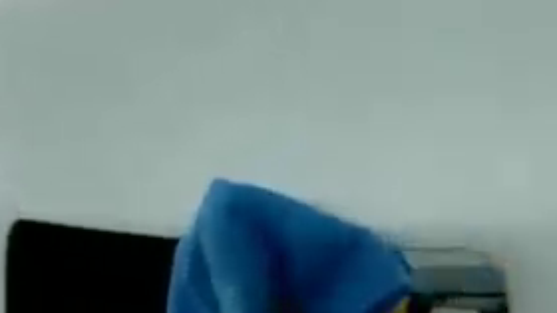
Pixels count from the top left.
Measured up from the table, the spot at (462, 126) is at 0 centimeters.
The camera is 14 centimeters above the table.
